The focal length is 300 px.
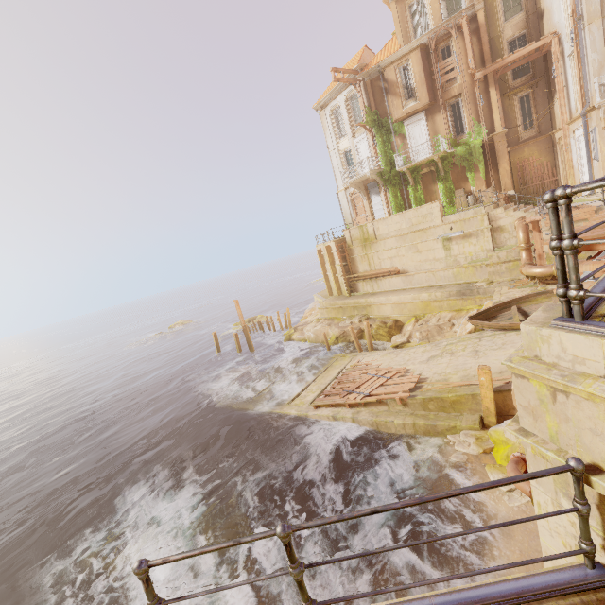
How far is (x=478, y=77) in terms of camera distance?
2044 cm

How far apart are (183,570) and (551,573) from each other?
34.9 ft

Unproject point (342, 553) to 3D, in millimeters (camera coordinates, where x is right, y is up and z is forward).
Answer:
(1140, -7124, 8586)

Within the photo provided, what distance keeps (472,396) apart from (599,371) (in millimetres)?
9958

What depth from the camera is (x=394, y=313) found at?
22.4 meters

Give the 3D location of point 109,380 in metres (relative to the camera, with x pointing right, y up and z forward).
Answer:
(-23.92, -9.65, 37.44)

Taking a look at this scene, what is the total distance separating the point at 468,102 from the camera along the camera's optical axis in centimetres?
2177

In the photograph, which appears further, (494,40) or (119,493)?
(494,40)

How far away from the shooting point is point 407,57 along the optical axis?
74.8 ft

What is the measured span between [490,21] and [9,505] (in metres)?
42.7

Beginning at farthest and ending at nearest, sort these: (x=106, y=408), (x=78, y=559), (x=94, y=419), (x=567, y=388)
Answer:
1. (x=106, y=408)
2. (x=94, y=419)
3. (x=78, y=559)
4. (x=567, y=388)

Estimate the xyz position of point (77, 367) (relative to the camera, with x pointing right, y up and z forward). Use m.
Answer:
(-39.73, -11.41, 53.31)

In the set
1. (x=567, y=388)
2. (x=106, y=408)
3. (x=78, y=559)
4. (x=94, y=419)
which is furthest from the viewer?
(x=106, y=408)

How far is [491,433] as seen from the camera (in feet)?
32.2

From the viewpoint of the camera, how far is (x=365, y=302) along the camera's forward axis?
2416 centimetres

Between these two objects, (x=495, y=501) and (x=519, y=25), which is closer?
(x=495, y=501)

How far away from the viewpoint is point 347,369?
18.2 meters

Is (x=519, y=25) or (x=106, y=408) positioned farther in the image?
(x=106, y=408)

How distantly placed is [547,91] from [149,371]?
44.3 metres

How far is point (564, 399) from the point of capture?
2264 millimetres

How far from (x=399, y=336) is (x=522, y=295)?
8.15 m

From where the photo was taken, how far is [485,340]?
14.2 metres

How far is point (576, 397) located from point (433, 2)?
30.0 metres
